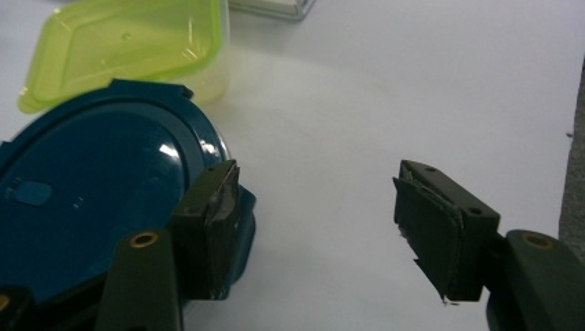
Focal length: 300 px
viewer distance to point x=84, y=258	5 in.
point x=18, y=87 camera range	12 in.
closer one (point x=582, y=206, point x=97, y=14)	Point x=582, y=206.
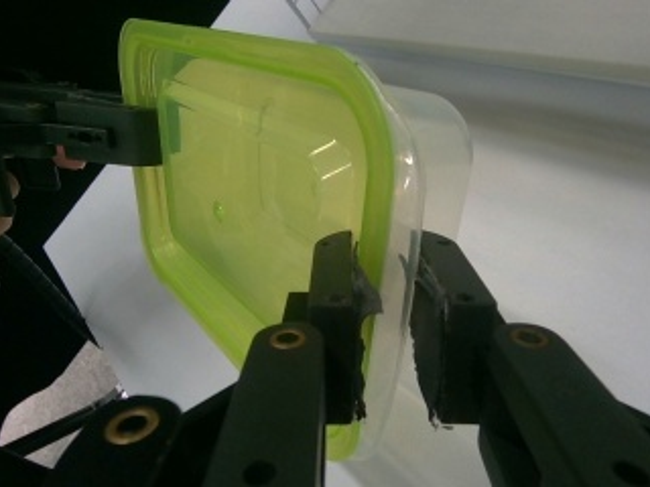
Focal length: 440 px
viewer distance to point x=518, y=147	9 in.
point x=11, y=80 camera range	8 in.
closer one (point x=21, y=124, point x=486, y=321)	Point x=486, y=321.
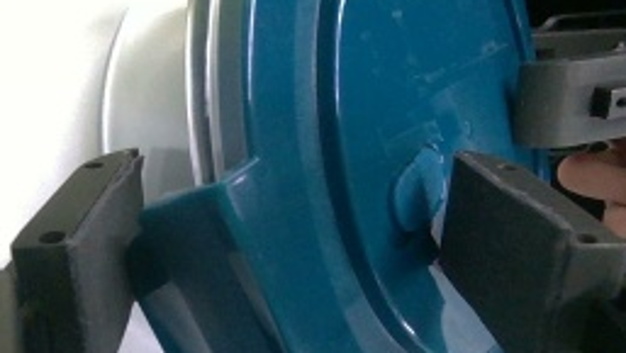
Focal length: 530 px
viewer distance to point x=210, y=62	3 in.
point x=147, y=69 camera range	5 in.
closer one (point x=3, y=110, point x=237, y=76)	Point x=237, y=76.
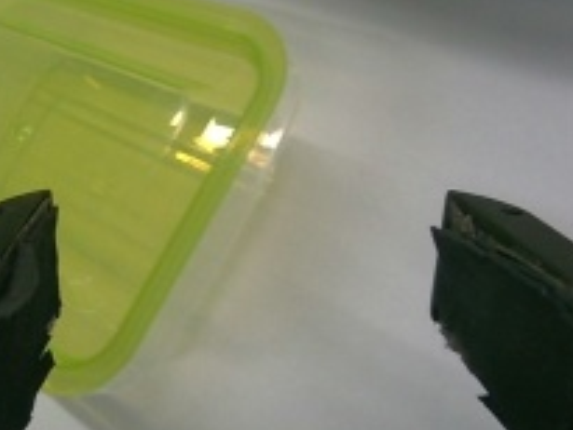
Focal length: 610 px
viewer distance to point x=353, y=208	8 in.
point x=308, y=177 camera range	8 in.
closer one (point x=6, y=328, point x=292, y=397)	Point x=6, y=328.
